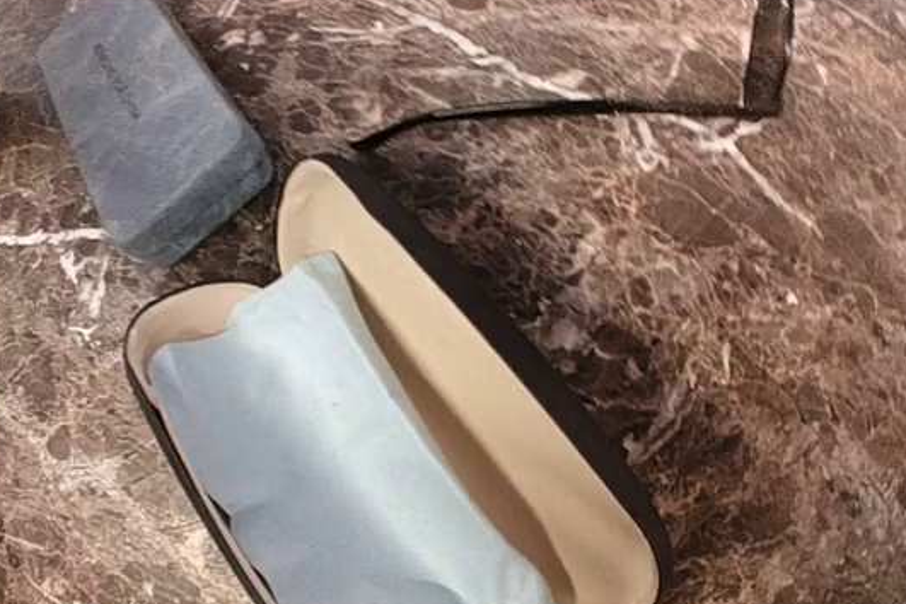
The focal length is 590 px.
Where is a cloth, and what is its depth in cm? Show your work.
Position in the image: (393, 577)
Edges: (252, 562), (434, 445)
Size in the image = √((434 − 252)² + (562 − 445)²) = 216 px
Physical size ≈ 6.0 cm
Depth = focal length × physical size ÷ size in the image = 590 × 6.0 ÷ 216 = 16.4 cm
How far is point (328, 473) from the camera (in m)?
0.174
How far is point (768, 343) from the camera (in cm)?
15.9
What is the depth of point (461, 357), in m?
0.143
